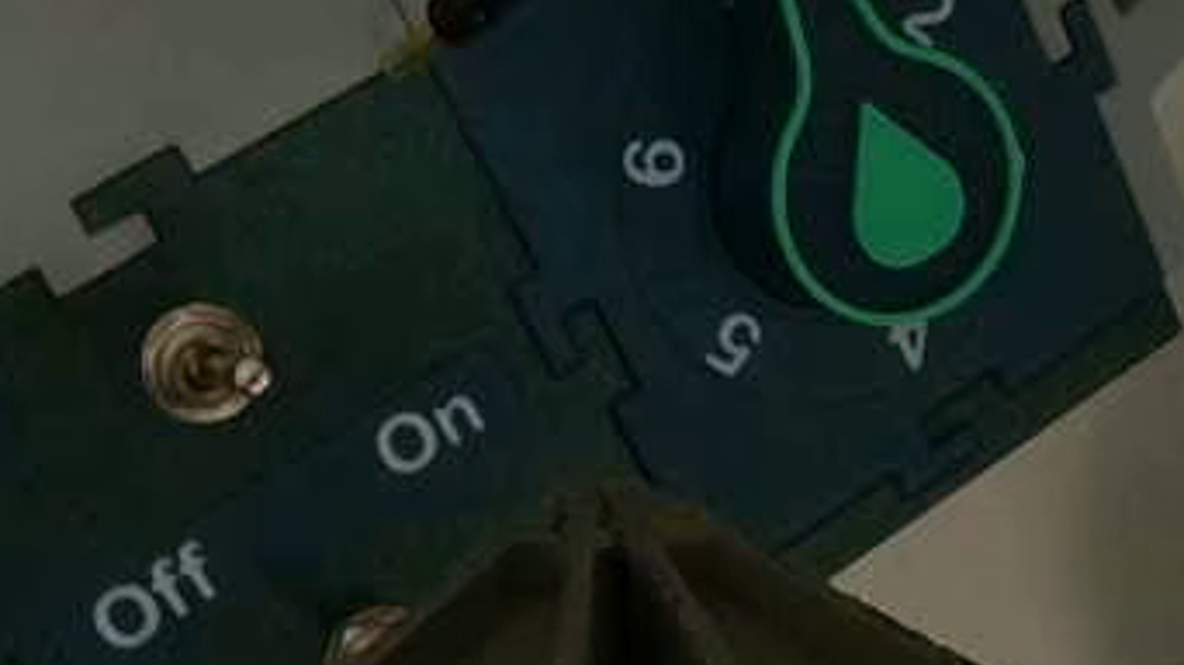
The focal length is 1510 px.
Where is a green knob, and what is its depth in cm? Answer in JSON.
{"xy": [874, 147], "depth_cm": 21.8}
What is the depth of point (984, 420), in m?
0.255
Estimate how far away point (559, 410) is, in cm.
23.2
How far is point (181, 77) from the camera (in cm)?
20.8
